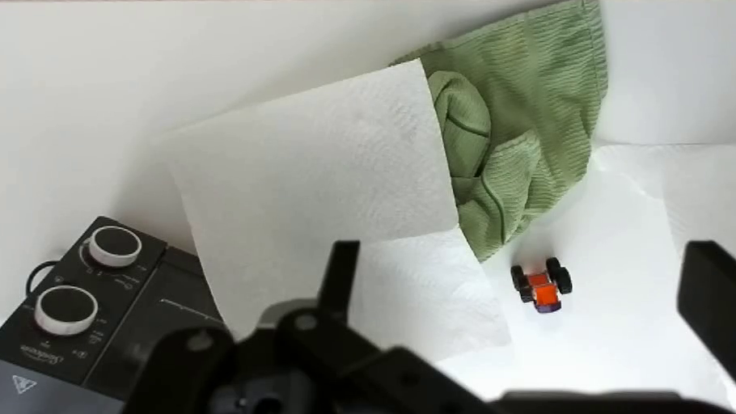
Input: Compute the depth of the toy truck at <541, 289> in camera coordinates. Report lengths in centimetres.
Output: Approx. 57.7 centimetres.
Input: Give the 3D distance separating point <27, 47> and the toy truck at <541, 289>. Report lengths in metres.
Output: Approx. 0.540 metres.
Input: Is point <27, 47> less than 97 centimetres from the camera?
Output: Yes.
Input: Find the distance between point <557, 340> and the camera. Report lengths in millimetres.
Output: Approx. 670 millimetres.
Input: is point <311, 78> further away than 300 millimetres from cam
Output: Yes.
